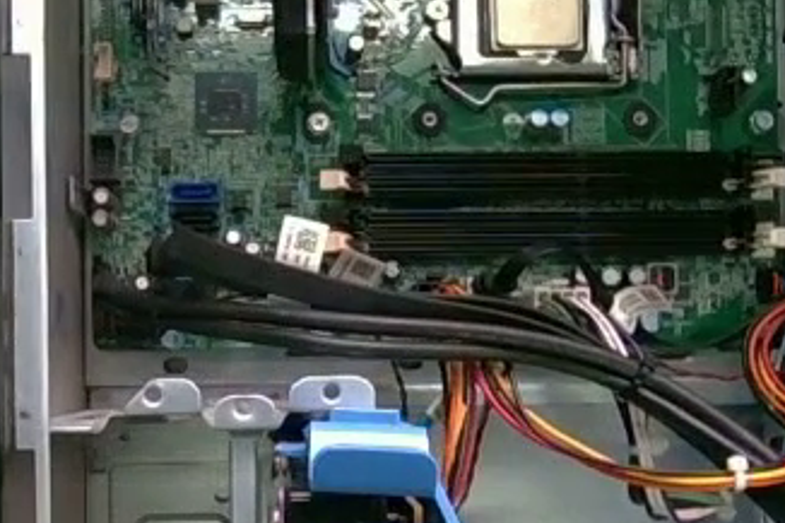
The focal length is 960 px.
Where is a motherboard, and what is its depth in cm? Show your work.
Pixel: (422, 39)
Opposite edges: (90, 68), (776, 68)
Size in pixels = 776 - 90 = 686 px
True size ≈ 24.2 cm
Distance = focal length * true size / size in pixels = 960 * 24.2 / 686 = 33.9 cm
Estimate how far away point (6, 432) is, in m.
0.180
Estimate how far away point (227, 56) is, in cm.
33.2
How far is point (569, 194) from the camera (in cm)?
33.0
